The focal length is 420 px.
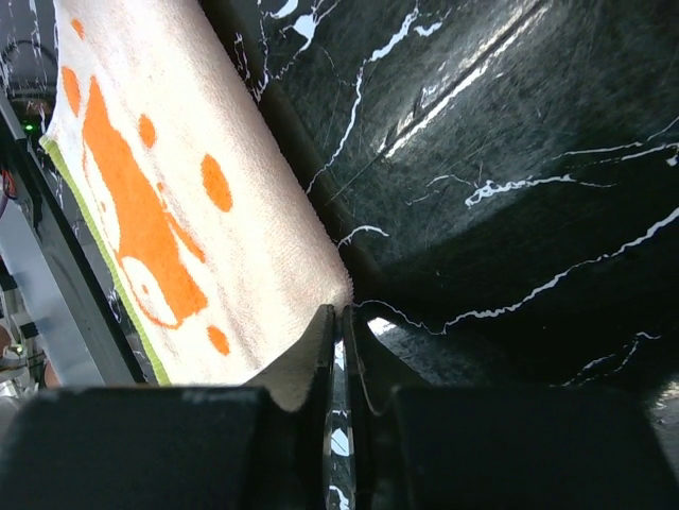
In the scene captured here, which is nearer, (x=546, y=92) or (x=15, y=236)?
(x=546, y=92)

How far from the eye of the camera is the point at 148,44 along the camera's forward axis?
18.1cm

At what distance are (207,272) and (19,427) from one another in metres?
0.185

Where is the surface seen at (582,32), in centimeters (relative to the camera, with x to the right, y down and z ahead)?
(4.9, -4.7, 8.5)

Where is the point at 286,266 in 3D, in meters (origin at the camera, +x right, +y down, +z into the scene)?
(-0.022, 0.003, 0.160)

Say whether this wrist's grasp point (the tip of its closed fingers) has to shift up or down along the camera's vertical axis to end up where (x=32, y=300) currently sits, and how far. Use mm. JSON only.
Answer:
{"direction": "down", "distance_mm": 50}

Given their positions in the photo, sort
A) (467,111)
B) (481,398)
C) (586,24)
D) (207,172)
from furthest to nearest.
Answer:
1. (207,172)
2. (467,111)
3. (586,24)
4. (481,398)

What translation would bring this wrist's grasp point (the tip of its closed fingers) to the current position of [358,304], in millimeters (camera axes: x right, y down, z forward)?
(7, -3, 7)

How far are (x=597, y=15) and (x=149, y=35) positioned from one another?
0.172 metres

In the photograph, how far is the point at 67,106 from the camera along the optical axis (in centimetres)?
28.5

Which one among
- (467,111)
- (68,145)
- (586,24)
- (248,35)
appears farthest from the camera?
(68,145)

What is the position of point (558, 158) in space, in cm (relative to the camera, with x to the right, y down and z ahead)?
(5.0, -2.3, 9.5)

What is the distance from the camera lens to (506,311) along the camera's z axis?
0.116 m

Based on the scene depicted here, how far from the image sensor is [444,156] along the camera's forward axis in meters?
0.115

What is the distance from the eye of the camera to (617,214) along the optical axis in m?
0.090

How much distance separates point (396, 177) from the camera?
128 mm

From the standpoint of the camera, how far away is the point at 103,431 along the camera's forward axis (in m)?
0.032

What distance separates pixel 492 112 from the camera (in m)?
0.102

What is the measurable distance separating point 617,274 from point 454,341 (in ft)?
0.169

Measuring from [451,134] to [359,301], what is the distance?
0.070 meters

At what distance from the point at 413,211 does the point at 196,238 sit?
12.4 cm

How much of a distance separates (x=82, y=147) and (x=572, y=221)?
0.313m

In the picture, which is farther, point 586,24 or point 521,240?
point 521,240

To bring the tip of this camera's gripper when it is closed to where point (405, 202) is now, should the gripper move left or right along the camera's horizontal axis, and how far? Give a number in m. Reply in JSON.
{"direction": "right", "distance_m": 0.021}

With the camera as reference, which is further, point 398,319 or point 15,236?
point 15,236

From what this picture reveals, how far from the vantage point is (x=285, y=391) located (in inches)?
2.91

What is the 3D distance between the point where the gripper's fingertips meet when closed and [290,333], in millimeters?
35
